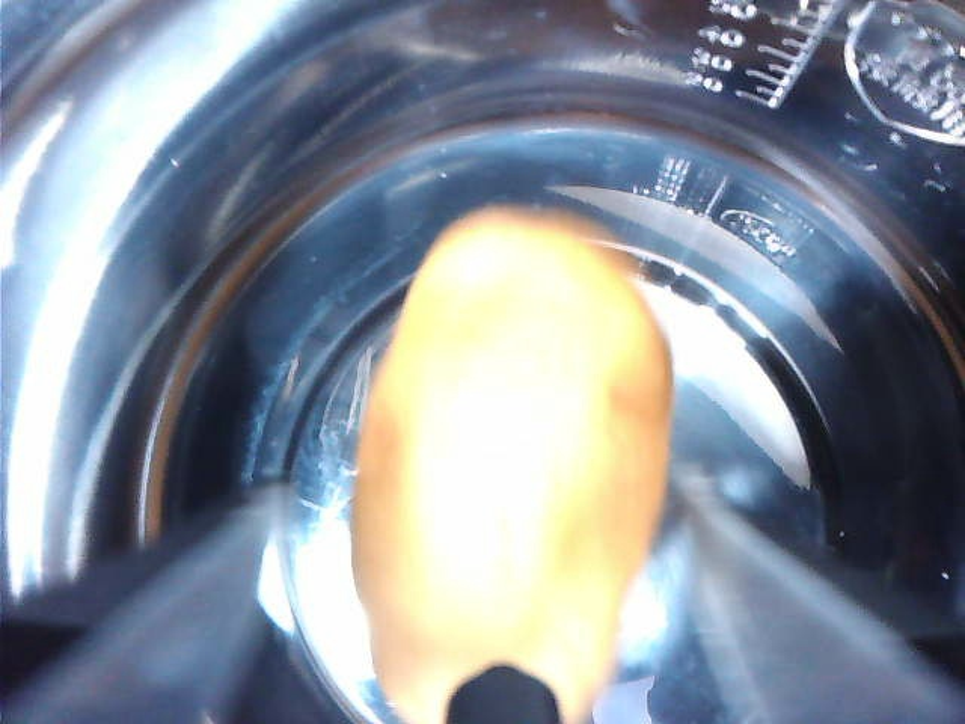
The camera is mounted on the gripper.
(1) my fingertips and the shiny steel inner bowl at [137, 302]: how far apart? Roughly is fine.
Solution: 79 millimetres
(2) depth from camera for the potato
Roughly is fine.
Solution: 88 millimetres
